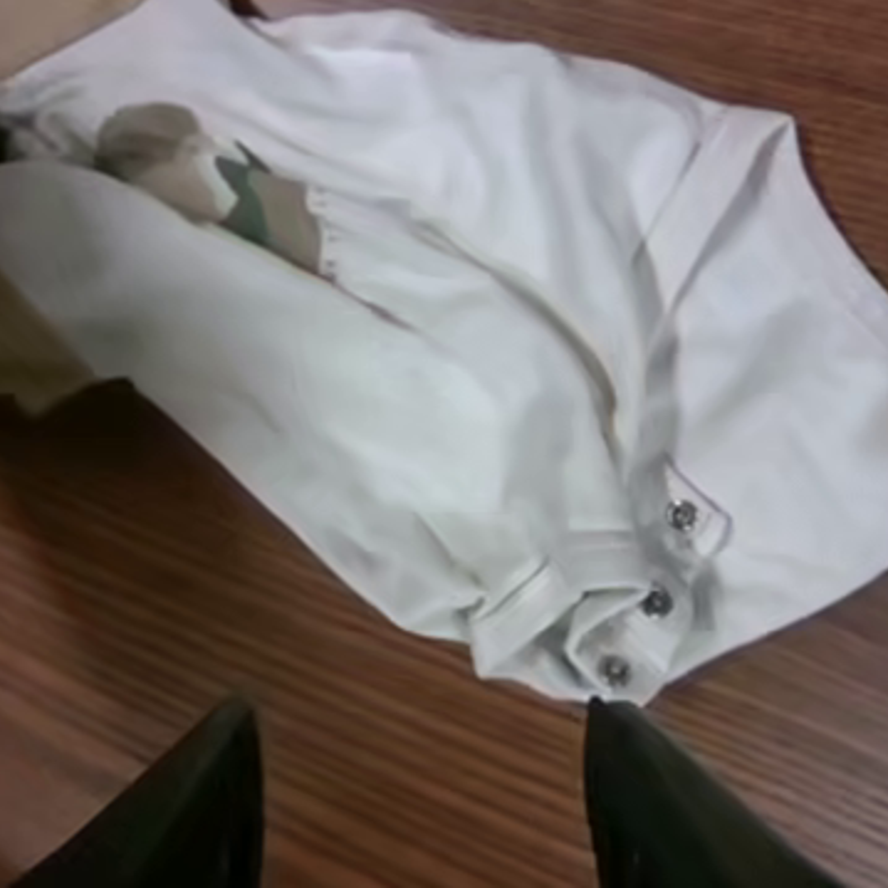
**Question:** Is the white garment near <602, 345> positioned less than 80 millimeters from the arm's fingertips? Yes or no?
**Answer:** no

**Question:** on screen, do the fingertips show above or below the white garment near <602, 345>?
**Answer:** below

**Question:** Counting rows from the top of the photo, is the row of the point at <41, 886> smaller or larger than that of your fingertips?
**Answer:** larger

